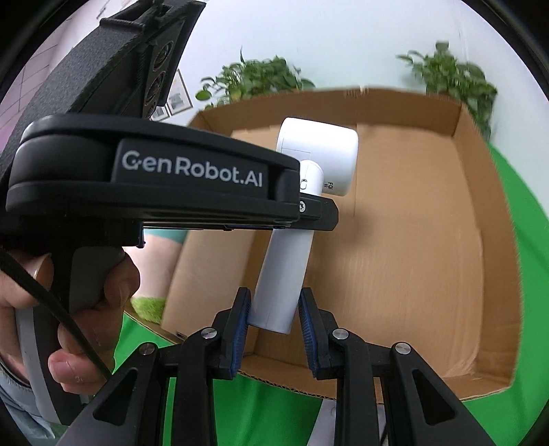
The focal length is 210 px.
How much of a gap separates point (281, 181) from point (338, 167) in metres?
0.085

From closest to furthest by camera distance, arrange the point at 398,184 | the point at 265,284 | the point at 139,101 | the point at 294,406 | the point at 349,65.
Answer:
the point at 139,101
the point at 265,284
the point at 294,406
the point at 398,184
the point at 349,65

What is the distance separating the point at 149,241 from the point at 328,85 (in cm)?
110.0

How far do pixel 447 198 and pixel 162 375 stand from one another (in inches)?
13.87

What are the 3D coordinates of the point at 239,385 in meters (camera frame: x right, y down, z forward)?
(-0.043, 0.176, 0.208)

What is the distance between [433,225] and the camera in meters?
0.222

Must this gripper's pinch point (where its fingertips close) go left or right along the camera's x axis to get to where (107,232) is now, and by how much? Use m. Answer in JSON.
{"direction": "left", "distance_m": 0.058}

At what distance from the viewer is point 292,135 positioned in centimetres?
14.0

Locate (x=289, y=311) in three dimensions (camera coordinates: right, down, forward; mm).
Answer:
(8, 42, 117)

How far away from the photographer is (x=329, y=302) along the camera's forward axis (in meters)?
0.227

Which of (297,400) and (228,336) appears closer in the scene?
(228,336)

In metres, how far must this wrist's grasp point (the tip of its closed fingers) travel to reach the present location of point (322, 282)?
0.122

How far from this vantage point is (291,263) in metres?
0.123

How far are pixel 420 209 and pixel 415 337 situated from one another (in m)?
0.164

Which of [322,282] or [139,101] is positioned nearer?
[139,101]

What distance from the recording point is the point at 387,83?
73.1cm

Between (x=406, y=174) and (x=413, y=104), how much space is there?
119 millimetres

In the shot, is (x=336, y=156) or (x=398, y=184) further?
(x=398, y=184)

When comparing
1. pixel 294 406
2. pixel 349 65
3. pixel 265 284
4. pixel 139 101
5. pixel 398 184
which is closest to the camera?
pixel 139 101

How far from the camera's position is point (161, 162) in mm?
50

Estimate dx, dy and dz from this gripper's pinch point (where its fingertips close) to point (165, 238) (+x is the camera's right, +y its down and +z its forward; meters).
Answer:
(-0.137, -0.037, 0.110)

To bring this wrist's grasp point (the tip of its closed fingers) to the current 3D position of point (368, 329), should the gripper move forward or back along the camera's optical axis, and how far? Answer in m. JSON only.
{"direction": "forward", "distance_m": 0.075}

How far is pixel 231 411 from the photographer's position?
18.7cm

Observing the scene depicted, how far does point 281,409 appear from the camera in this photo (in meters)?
0.180

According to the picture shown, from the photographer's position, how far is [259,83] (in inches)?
28.80

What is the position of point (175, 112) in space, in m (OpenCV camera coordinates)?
(-0.745, -0.948, 1.251)

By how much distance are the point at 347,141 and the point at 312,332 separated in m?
0.126
